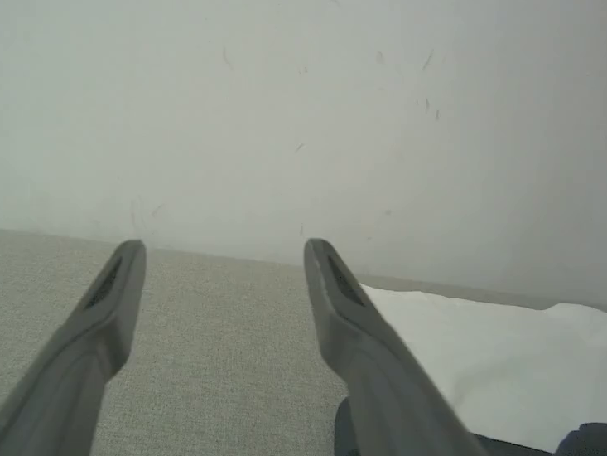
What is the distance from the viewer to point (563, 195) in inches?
26.31

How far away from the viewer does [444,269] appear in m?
0.709

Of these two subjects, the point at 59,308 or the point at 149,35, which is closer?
the point at 59,308

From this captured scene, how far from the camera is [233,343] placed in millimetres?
341

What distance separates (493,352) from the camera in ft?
1.338

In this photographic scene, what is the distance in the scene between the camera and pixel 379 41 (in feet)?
1.743

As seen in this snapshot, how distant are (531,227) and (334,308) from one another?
69.5 centimetres

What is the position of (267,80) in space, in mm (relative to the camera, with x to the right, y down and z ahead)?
(-48, -199, 537)

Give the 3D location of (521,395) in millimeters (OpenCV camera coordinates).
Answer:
(170, 131, 359)

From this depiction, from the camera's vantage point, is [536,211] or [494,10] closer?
[494,10]

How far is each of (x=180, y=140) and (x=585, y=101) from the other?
0.568 meters

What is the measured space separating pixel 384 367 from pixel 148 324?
1.018ft

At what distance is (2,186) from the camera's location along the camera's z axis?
0.565 metres

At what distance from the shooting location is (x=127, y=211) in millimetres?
605

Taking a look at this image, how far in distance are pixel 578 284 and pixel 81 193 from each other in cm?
82.3

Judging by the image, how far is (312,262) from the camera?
0.101 metres

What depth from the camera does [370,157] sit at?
60.5 cm

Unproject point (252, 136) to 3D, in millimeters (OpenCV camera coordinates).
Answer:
(-73, -131, 571)

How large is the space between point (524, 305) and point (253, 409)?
38.6cm

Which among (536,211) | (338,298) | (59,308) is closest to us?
(338,298)

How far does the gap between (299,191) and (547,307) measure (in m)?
0.342

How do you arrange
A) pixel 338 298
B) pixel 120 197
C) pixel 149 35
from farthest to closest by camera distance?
1. pixel 120 197
2. pixel 149 35
3. pixel 338 298

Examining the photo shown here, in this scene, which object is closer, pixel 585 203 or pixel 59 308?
pixel 59 308
